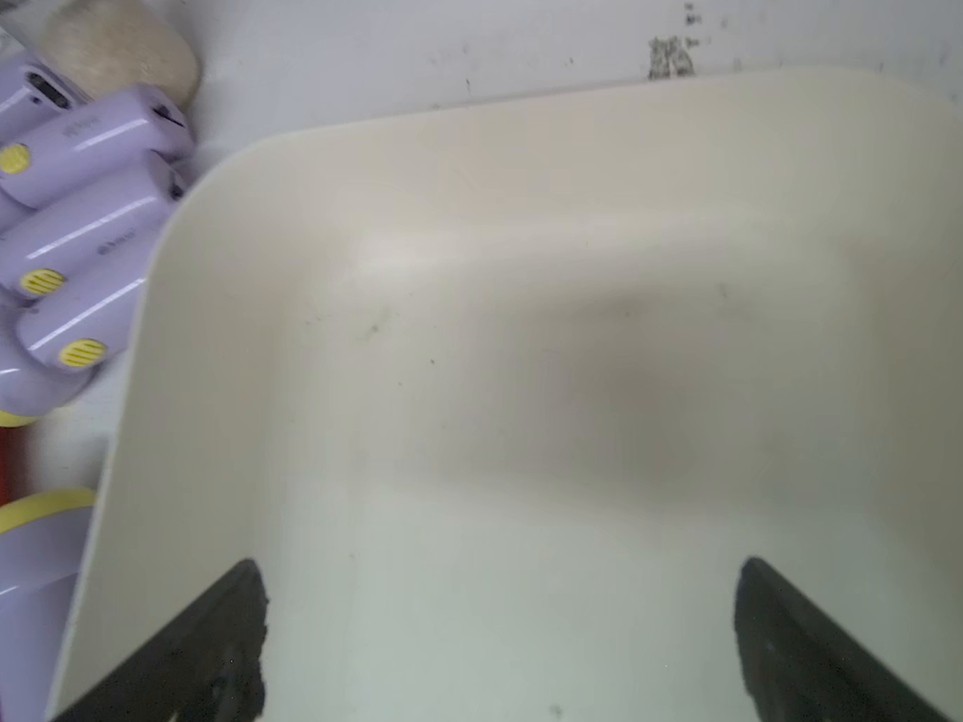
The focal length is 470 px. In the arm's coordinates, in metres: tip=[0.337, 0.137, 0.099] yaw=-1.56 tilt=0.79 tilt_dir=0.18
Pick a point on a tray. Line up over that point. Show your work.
Tray: pixel (560, 335)
Spot straight below the gripper: (544, 534)
Offset right in the image ≈ 0.009 m
Offset up in the image ≈ 0.074 m
Image right, in the arm's axes = (cos(yaw), sin(yaw)) = (cos(-1.56), sin(-1.56)) = (0.011, -1.000)
Image up, in the arm's axes = (-sin(yaw), cos(yaw)) = (1.000, 0.011)
Move = offset right * image right + offset up * image up = 0.009 * (0.011, -1.000) + 0.074 * (1.000, 0.011) = (0.074, -0.008) m
New position = tip + move = (0.337, 0.137) + (0.074, -0.008) = (0.411, 0.129) m
Distance to move = sqrt(0.074^2 + (-0.008)^2) = 0.074 m
Lined up already (within 0.02 m)? 0.074 >= 0.02, so no
